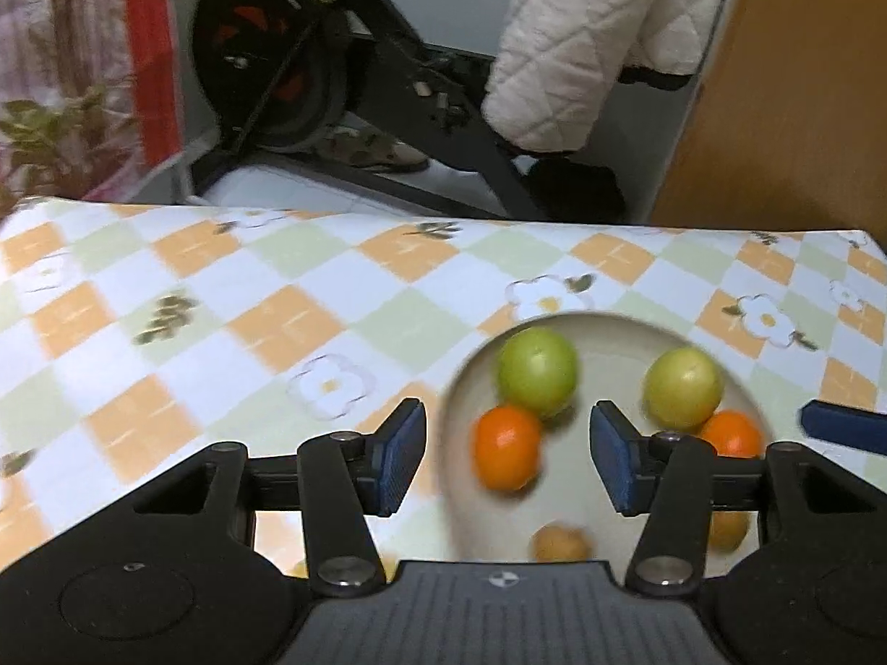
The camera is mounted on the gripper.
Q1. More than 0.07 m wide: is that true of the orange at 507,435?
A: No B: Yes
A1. A: No

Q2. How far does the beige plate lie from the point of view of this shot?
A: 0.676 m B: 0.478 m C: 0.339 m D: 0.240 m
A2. D: 0.240 m

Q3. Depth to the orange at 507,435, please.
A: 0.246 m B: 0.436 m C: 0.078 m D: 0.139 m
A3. A: 0.246 m

